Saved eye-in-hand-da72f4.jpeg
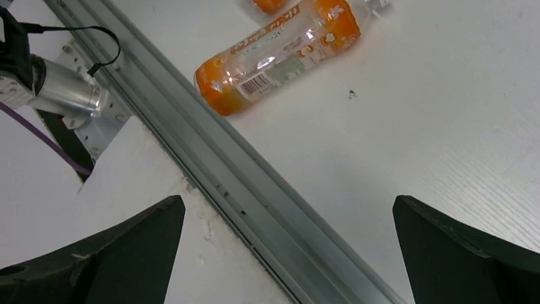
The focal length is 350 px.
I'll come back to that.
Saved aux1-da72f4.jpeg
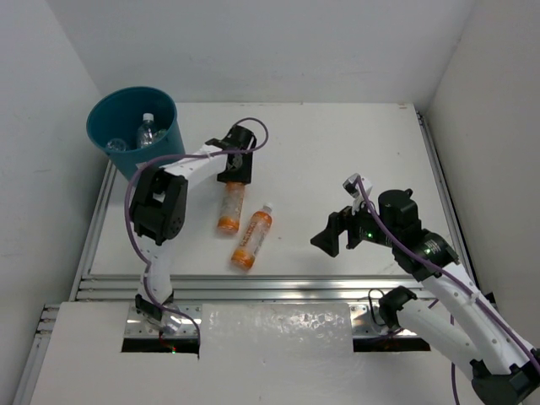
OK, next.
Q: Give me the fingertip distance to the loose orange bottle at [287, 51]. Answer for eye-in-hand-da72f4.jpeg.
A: 9.6 in
